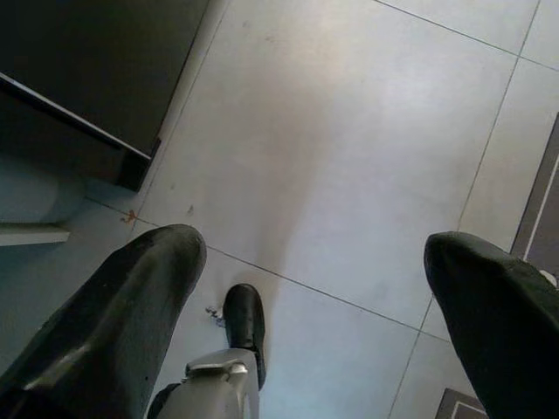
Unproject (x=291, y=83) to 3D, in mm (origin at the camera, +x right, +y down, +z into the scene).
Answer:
(24, -242, 697)

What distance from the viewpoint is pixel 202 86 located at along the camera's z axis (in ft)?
2.265

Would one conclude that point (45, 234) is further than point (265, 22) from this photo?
No

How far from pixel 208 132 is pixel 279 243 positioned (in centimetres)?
25.8

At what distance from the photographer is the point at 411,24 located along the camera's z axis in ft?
2.383

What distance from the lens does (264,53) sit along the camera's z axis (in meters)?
0.698

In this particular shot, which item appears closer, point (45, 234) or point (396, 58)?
point (45, 234)

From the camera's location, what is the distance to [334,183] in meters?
0.693

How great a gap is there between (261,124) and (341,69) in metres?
0.196

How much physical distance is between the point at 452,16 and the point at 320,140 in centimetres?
39.2

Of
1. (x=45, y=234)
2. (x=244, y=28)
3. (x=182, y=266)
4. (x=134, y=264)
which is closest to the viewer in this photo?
(x=134, y=264)

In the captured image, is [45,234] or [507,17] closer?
[45,234]

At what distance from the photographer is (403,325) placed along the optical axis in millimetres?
683

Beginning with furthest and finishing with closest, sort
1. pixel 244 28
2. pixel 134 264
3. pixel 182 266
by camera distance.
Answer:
pixel 244 28 → pixel 182 266 → pixel 134 264

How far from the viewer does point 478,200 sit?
720 millimetres

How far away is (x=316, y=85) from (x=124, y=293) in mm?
693

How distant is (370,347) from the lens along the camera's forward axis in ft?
2.226

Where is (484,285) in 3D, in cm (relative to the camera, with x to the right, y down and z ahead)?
(4.4, 1.7, 7.5)

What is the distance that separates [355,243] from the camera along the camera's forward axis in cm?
68.9

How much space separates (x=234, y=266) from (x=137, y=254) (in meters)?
0.614

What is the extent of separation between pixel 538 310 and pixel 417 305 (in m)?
0.689

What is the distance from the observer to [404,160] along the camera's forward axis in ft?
2.321

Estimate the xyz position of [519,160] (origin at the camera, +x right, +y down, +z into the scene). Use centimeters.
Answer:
(49.9, -9.4, 73.0)
